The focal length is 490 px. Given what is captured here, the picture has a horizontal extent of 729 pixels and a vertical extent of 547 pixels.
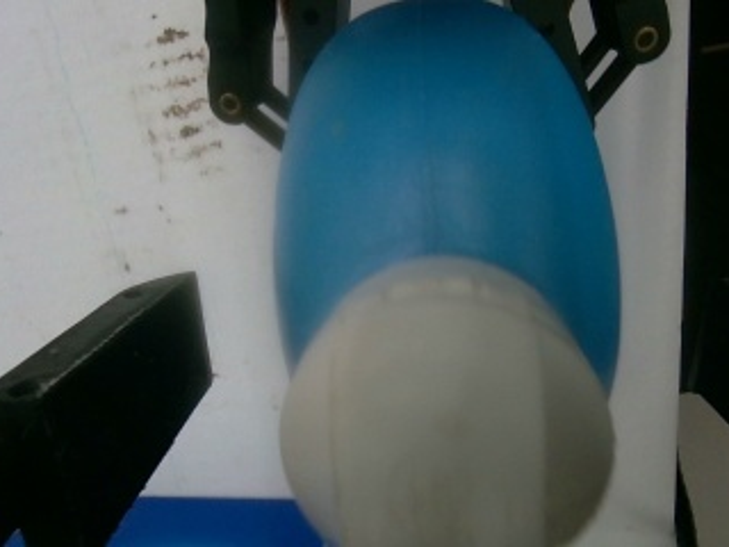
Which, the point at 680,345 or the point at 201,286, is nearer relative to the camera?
the point at 680,345

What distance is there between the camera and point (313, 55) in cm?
8.7

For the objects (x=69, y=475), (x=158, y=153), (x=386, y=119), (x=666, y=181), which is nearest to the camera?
(x=386, y=119)

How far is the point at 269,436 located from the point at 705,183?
0.32 meters

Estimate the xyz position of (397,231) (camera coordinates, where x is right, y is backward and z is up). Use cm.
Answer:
(0.3, -4.9, 0.4)

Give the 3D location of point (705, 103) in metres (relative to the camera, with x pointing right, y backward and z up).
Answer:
(0.211, -0.290, 0.105)

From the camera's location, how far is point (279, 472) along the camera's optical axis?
30.1 centimetres

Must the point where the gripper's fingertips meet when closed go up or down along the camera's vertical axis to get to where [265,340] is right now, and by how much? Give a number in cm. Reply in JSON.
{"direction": "down", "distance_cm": 3.1}

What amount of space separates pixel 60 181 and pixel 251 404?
162 millimetres

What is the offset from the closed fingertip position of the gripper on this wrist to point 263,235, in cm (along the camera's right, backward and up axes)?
(-7.1, -15.2, 2.6)

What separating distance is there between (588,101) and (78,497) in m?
0.11

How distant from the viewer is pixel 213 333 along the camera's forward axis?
0.28 metres

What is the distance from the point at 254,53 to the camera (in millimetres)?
92

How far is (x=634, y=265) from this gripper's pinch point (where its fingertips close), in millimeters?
165

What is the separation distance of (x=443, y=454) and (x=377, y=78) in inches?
1.59

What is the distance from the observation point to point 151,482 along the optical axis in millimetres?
322

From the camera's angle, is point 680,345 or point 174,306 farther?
point 680,345

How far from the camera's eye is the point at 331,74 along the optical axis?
0.06m

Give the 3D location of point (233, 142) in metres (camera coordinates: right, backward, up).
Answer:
(-0.066, -0.254, 0.066)

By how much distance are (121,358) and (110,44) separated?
0.22 metres

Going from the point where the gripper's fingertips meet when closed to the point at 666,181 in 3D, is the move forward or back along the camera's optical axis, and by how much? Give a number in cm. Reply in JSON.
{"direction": "forward", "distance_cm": 10.8}

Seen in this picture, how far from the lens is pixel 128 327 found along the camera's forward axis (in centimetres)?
9.2

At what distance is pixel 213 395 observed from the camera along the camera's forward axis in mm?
296

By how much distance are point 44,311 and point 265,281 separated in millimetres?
141

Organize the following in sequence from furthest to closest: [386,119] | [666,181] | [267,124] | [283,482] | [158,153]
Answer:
[283,482] → [158,153] → [666,181] → [267,124] → [386,119]

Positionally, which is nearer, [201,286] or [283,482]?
[201,286]

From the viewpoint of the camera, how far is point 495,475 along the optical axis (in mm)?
42
